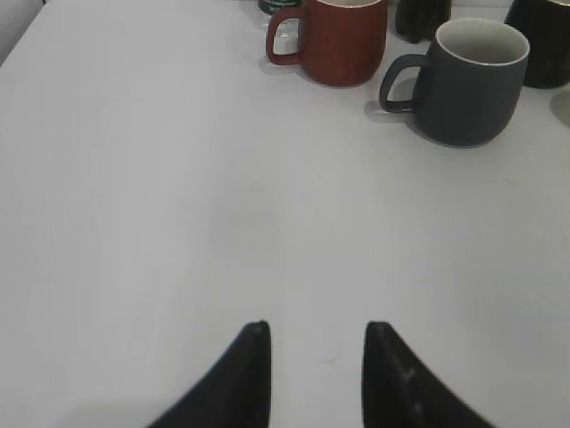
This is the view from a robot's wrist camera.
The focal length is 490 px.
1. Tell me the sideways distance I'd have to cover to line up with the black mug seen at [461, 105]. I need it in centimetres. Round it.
right 13 cm
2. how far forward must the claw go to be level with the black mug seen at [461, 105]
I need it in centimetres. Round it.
33 cm
